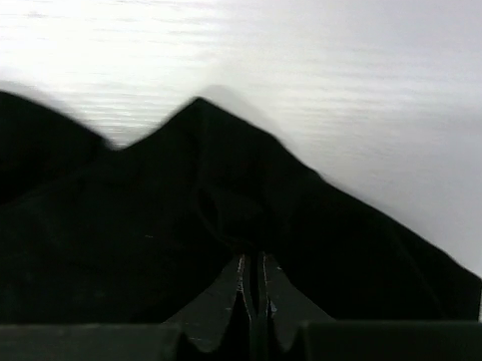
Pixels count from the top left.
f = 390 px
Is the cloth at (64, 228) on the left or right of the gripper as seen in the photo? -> left
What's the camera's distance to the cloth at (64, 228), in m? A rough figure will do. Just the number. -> 0.16
